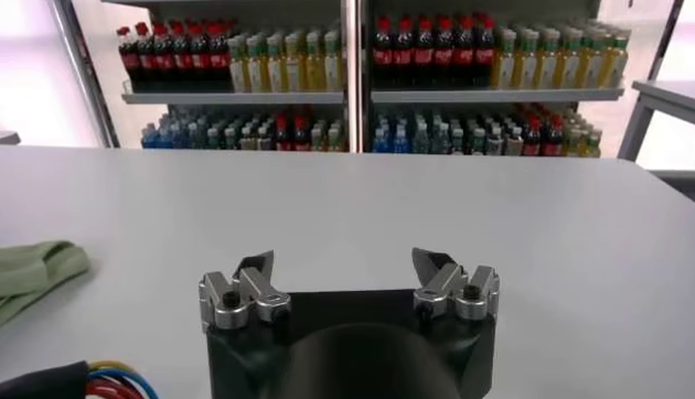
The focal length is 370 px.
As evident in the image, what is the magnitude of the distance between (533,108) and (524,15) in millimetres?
384

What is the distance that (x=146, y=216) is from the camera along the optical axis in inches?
18.10

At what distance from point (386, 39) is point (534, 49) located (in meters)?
0.507

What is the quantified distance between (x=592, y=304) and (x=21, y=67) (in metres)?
2.892

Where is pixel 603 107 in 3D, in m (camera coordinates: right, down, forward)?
(1.184, -0.425, 1.665)

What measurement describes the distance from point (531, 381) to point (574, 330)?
6.8 cm

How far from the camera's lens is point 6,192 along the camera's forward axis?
532 millimetres

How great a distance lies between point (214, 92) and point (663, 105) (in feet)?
4.772

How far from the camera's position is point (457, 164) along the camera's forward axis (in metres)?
0.569

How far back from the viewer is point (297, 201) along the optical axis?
483 millimetres

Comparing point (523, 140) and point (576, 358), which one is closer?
point (576, 358)

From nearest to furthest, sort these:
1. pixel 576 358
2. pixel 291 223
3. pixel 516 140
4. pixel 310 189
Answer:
pixel 576 358, pixel 291 223, pixel 310 189, pixel 516 140

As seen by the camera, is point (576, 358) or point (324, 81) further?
point (324, 81)

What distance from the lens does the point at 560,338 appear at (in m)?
0.277

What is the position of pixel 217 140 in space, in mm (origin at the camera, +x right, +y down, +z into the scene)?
(-533, -242, 1513)

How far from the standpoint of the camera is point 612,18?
4.782ft

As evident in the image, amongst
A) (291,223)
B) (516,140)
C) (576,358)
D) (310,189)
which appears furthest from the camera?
(516,140)

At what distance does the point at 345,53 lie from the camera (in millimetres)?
1216

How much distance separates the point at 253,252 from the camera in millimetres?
385

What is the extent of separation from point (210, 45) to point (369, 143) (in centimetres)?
69.1

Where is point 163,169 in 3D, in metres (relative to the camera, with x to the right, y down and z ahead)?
(-0.294, -0.048, 0.588)

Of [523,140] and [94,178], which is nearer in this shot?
[94,178]

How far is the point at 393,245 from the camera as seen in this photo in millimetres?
390
